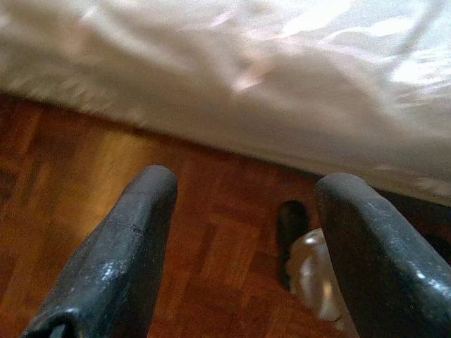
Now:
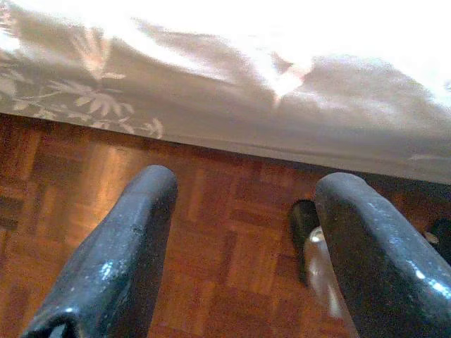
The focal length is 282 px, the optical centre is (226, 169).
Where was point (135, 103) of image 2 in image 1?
[116, 92]
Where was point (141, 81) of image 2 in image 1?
[122, 70]
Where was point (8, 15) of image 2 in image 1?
out of view
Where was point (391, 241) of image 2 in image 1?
on the gripper
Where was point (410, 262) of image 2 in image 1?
on the gripper
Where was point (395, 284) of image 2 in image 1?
on the gripper
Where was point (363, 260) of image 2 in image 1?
on the gripper
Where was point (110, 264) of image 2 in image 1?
on the gripper
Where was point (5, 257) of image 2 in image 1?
out of view
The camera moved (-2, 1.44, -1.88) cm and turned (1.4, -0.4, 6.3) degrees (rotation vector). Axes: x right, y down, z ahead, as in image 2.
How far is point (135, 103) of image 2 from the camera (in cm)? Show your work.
Same point in image 1: (116, 92)
Lens distortion: small
With the camera's turn undone = (116, 92) rotated by (-1.4, 0.4, -6.3) degrees = (112, 112)
Parallax in x = 112 − 135 = -23 px
Pixels from centre = 112 − 226 = -114 px
Depth = (focal length × move right − pixels from centre × move ahead) ÷ parallax = (282 × (-2) − (-114) × (-1.88)) ÷ (-23) = (-564 − 214.32) ÷ (-23) = -778.32 ÷ (-23) = 33.8 cm
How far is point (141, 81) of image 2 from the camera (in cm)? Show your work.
Same point in image 1: (122, 70)
Lens distortion: small
With the camera's turn undone = (122, 70) rotated by (-1.4, 0.4, -6.3) degrees = (115, 90)
Parallax in x = 115 − 141 = -26 px
Pixels from centre = 115 − 226 = -111 px
Depth = (focal length × move right − pixels from centre × move ahead) ÷ parallax = (282 × (-2) − (-111) × (-1.88)) ÷ (-26) = (-564 − 208.68) ÷ (-26) = -772.68 ÷ (-26) = 29.7 cm
